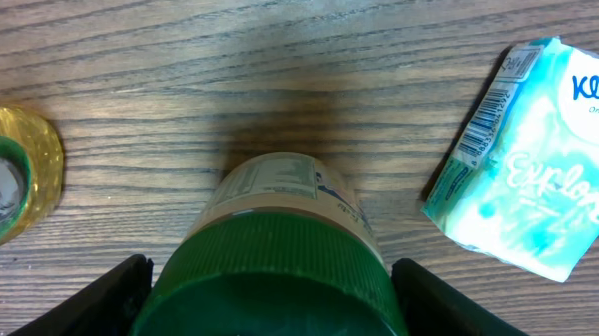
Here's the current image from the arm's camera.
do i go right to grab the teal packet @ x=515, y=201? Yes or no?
Yes.
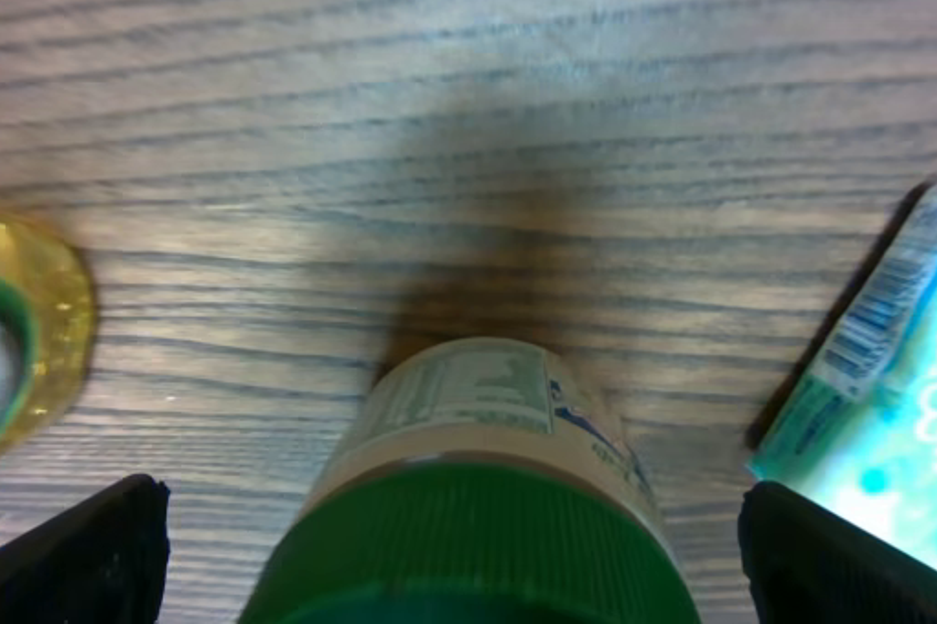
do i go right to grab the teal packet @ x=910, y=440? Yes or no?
Yes.
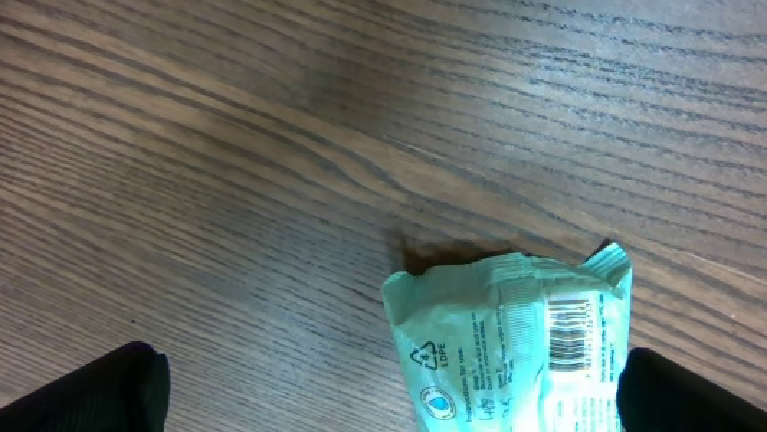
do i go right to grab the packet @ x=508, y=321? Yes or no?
Yes.
